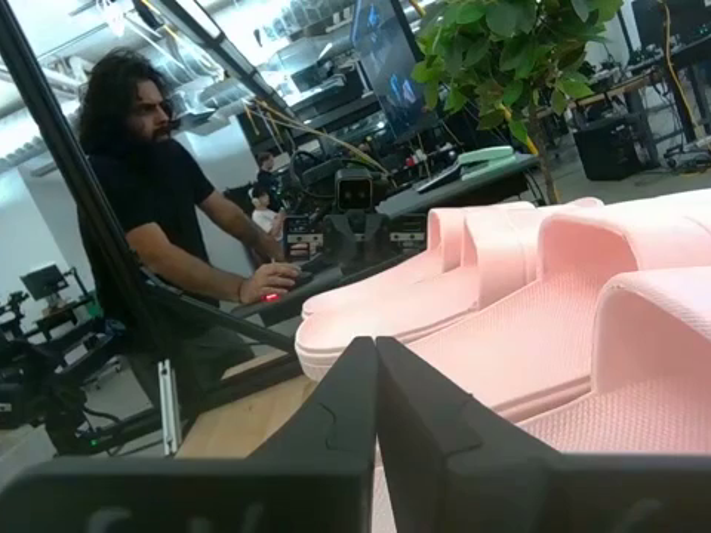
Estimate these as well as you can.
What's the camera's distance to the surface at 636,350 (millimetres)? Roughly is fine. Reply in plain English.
128 mm.

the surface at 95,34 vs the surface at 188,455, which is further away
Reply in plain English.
My answer is the surface at 95,34.

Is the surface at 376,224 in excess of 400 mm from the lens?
yes

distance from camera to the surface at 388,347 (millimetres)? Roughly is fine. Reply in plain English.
Roughly 100 mm.

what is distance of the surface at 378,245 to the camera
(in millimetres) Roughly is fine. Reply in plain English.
The depth is 598 mm.

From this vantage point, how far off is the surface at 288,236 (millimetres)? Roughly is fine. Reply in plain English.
The depth is 617 mm.

